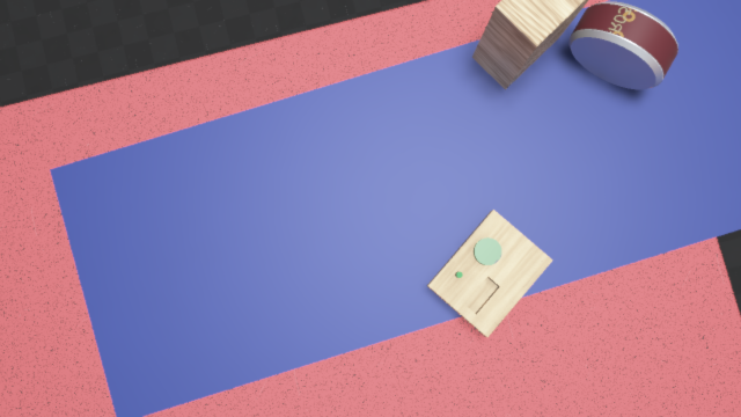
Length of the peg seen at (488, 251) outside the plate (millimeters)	7
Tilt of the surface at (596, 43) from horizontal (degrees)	89
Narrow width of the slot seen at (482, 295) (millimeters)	14
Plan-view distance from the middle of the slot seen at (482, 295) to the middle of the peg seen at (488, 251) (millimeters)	38
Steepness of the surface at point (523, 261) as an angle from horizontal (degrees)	0
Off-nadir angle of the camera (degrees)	5
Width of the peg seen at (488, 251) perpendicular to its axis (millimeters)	24
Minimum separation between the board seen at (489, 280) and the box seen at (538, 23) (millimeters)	111
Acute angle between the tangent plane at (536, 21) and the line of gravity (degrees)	90
